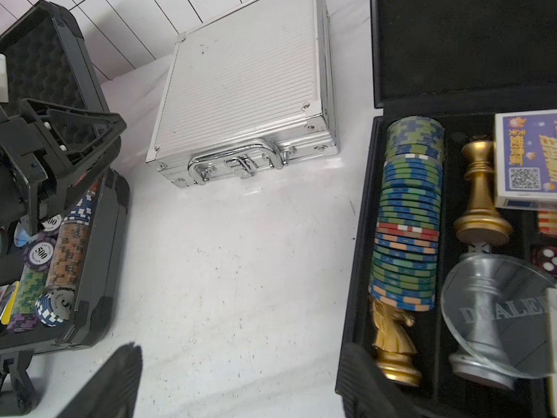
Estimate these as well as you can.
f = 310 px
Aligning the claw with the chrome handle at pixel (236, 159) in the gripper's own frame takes 0.7 cm left and 4.0 cm down.
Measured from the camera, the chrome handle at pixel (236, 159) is 34.3 cm away.
